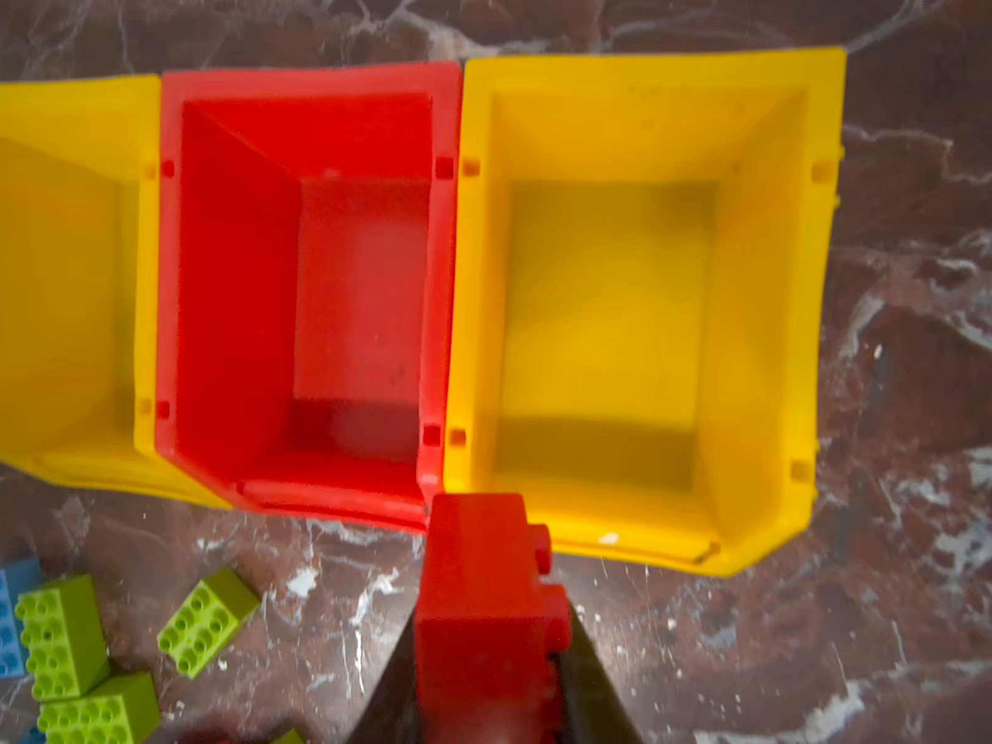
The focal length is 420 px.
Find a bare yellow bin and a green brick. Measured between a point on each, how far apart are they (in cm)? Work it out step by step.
Bare yellow bin: pixel (649, 181), depth ≈ 20.4 cm
Green brick: pixel (62, 639), depth ≈ 25.8 cm
Gap in the image plane ≈ 41.8 cm
Depth gap = 25.8 − 20.4 = 5.4 cm
Distance = √(gap in the image plane² + depth gap²) = √(41.8² + 5.4²) = 42.1 cm
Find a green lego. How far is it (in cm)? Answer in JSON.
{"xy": [116, 714], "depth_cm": 25.1}
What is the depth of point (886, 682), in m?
0.203
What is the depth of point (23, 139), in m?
0.203
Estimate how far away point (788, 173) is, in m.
0.136
